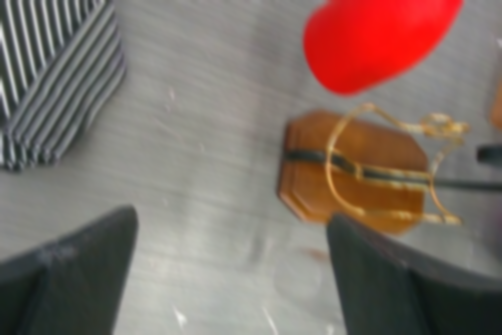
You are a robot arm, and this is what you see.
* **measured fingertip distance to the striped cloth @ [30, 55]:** 279 mm
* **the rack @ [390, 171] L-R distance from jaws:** right 196 mm
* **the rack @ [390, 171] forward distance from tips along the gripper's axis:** 192 mm
